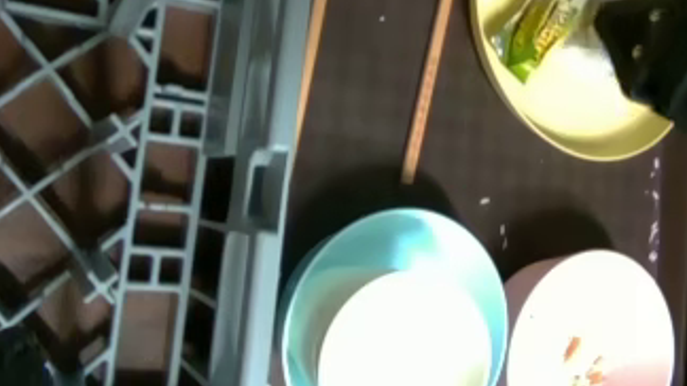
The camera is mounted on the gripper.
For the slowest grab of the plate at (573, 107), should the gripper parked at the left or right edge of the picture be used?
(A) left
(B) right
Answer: A
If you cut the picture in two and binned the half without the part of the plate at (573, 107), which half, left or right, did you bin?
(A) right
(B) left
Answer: B
